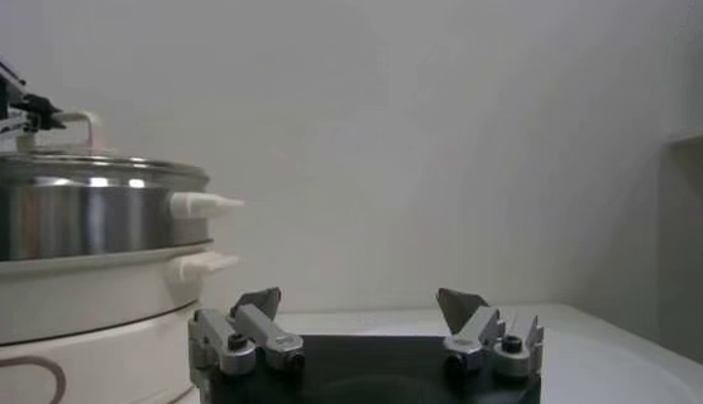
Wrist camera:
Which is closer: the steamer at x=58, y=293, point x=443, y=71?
The steamer at x=58, y=293.
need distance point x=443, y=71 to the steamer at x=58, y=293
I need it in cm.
About 66.5 centimeters.
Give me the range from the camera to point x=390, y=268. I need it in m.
About 0.744 meters.
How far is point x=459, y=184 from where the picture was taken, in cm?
About 74.9 centimeters.
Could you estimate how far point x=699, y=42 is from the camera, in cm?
About 75.6 centimeters.
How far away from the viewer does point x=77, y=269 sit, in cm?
About 30.0 centimeters.
